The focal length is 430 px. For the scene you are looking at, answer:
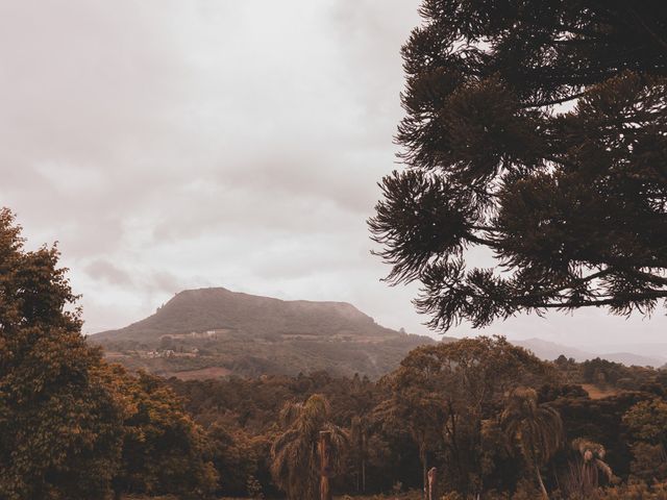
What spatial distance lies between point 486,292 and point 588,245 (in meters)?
2.11

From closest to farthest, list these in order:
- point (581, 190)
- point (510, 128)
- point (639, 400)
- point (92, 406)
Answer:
1. point (581, 190)
2. point (510, 128)
3. point (92, 406)
4. point (639, 400)

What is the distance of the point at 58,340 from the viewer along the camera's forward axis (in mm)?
11047

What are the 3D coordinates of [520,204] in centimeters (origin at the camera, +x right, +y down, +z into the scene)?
(189, -46, 434)

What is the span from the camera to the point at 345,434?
57.3ft

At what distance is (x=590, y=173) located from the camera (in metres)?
4.27

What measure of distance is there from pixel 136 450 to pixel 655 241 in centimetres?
2174

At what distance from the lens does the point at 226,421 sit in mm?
44969

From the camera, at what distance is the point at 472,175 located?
5.75m

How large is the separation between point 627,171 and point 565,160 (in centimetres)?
138

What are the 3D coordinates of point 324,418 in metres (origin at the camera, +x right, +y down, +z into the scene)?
(-0.35, 6.63, 16.92)

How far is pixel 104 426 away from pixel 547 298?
11.8m

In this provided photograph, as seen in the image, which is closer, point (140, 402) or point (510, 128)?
point (510, 128)

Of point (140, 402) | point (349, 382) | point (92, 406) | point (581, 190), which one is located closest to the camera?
point (581, 190)

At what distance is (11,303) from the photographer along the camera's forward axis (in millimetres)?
10664

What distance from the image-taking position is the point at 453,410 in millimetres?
23688

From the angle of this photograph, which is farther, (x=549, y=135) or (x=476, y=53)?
(x=476, y=53)

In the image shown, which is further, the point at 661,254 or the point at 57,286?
the point at 57,286

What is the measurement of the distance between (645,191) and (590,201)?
3.26 feet

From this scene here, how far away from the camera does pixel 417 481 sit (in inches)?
1524

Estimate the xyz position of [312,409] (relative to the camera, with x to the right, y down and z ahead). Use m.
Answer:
(-0.83, 6.23, 16.73)

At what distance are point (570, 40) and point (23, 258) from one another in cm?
1300

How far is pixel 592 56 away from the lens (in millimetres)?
6289
